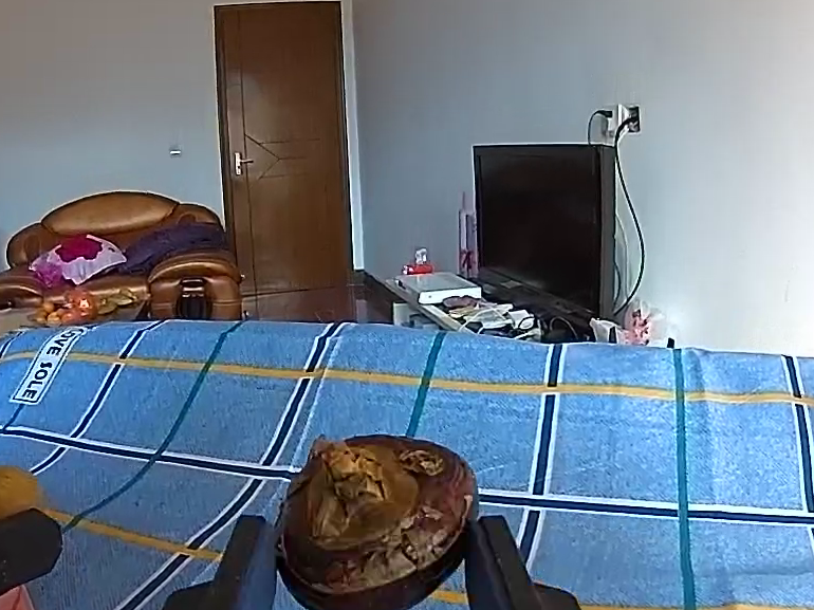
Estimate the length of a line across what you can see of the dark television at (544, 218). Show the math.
Actual size: about 45.9 cm
Endpoints: (544, 145), (546, 307)
Size in the image = sqrt((546 - 544)^2 + (307 - 145)^2) = 162 px
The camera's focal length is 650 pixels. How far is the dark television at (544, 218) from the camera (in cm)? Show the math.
Depth = focal length * actual size / size in the image = 650 * 45.9 / 162 = 184.2 cm
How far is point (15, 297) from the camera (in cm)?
311.5
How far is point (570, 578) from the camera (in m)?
0.269
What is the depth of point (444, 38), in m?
2.659
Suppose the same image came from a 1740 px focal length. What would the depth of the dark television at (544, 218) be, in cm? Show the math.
Depth = focal length * actual size / size in the image = 1740 * 45.9 / 162 = 493.0 cm
